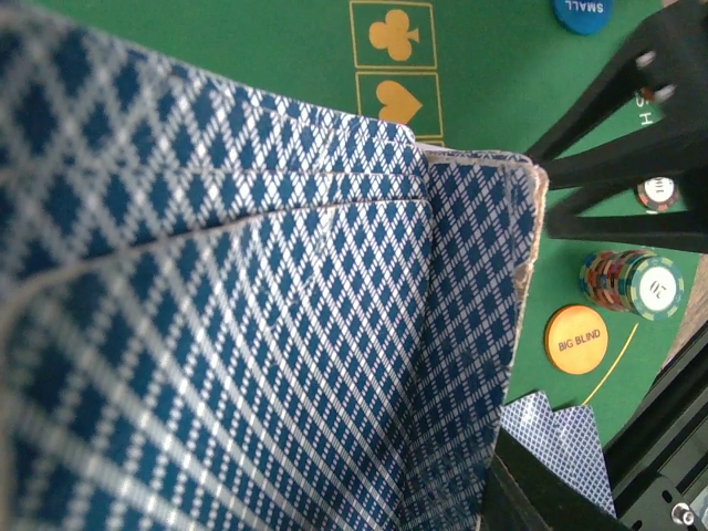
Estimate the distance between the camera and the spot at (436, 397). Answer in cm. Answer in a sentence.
It's roughly 7.4cm from the lens.
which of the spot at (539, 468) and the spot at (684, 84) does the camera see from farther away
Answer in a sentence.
It would be the spot at (684, 84).
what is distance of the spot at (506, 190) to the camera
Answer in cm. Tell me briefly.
About 6.2cm from the camera.
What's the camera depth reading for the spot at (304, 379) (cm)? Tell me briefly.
Around 5.8cm.
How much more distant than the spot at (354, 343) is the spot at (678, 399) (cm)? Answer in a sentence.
The spot at (678, 399) is 27.4cm farther back.
